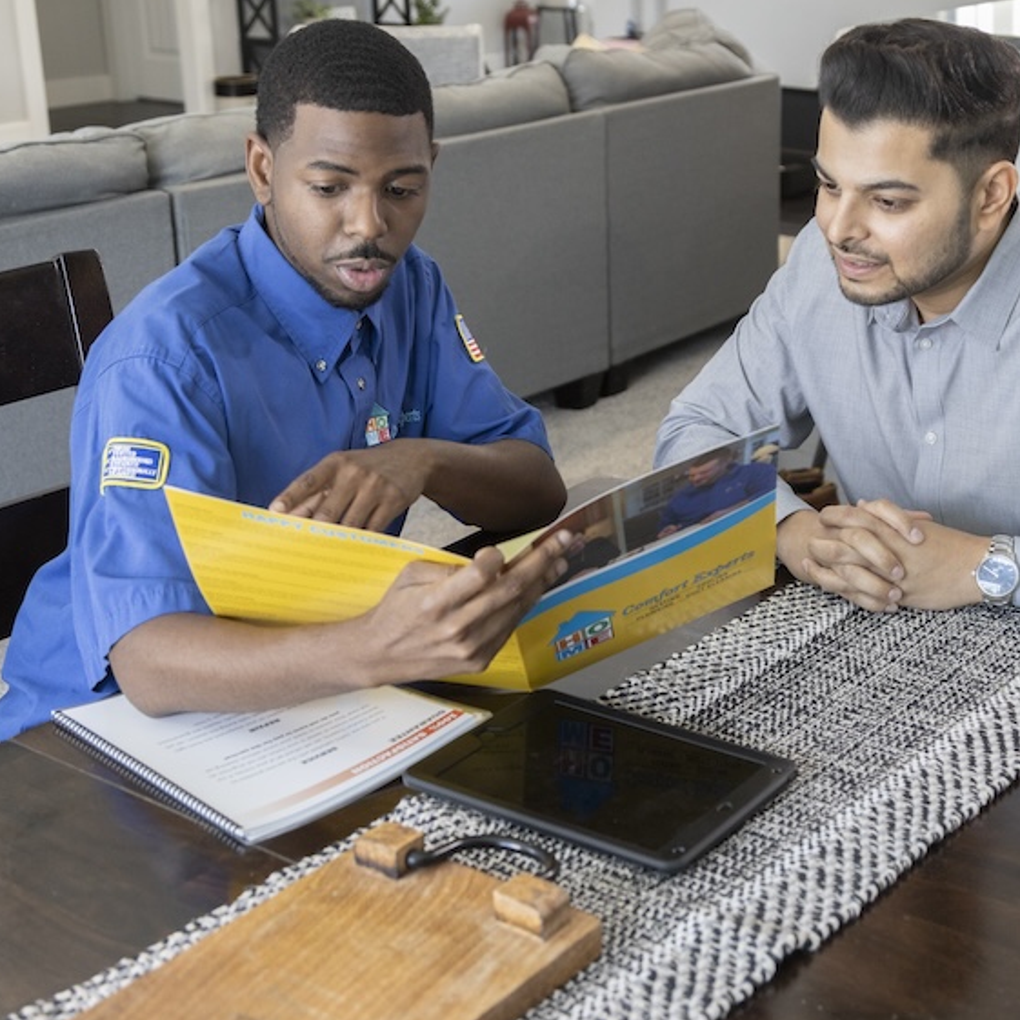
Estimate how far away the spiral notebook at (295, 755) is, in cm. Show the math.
Edges: (57, 723), (486, 712)
Real size ≈ 30.4 cm
Apparent size = √((486 - 57)² + (723 - 712)²) = 429 px
Focal length ≈ 1670 px
Depth = focal length × real size / apparent size = 1670 × 30.4 / 429 = 118.3 cm
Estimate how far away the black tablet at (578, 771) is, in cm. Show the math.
Edges: (406, 783), (795, 769)
Real size ≈ 26.3 cm
Apparent size = √((795 - 406)² + (783 - 769)²) = 389 px
Depth = focal length × real size / apparent size = 1670 × 26.3 / 389 = 112.9 cm
